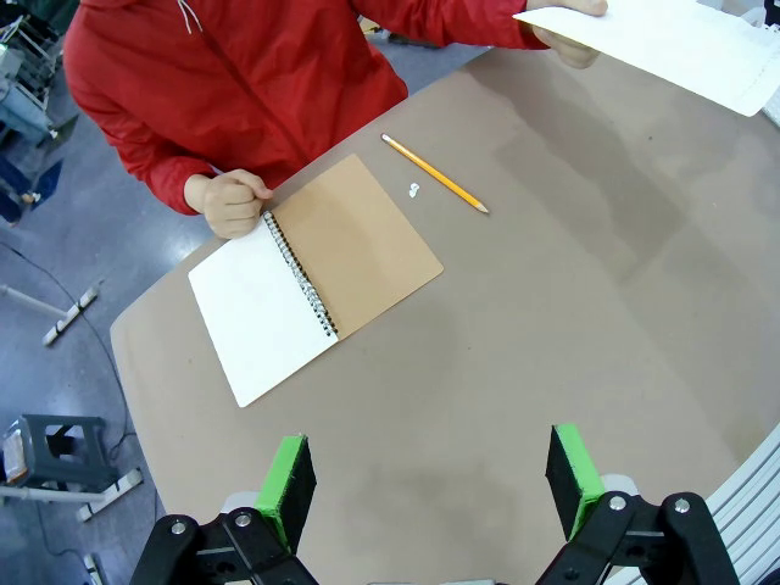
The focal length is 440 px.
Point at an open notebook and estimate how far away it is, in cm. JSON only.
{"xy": [310, 274], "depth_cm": 51.1}
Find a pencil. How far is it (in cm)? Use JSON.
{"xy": [435, 176], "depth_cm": 50.1}
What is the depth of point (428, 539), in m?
0.382
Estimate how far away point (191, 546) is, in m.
0.084
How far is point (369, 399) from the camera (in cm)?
44.4
